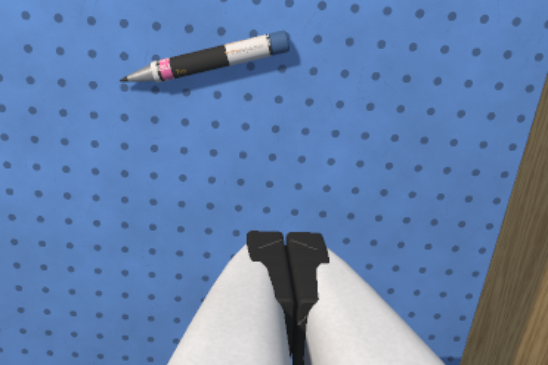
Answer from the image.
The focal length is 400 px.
* **fingertip-to-marker lateral offset:** left 3.4 centimetres
* **approach-axis distance from fingertips to the marker:** 19.3 centimetres
* **Cam-frame fingertip up/down to face the marker:** up
